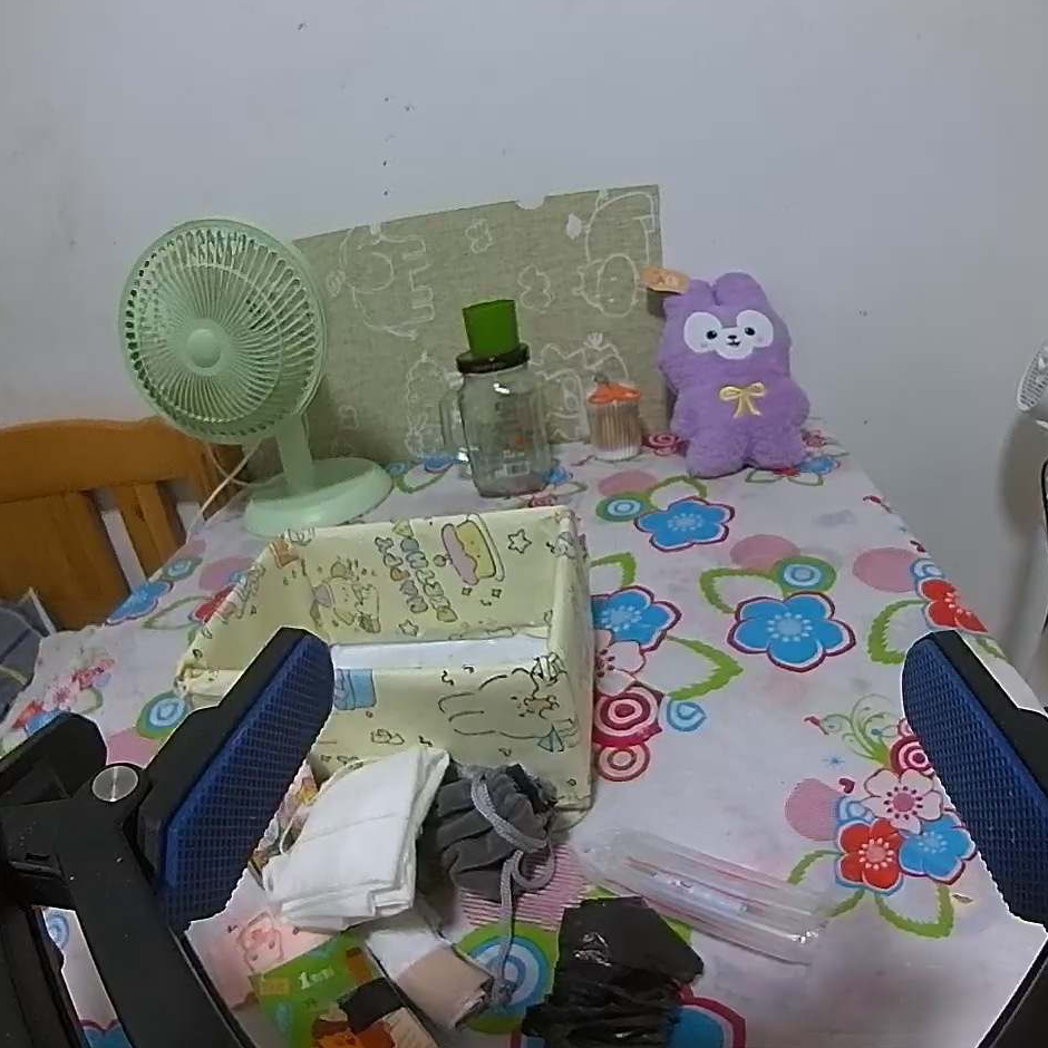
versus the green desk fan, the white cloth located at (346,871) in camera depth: closer
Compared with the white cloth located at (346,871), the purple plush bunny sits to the right in the photo.
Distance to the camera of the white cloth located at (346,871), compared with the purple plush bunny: closer.
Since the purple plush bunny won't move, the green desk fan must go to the right in the image to meet it.
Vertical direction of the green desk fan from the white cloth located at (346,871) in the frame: up
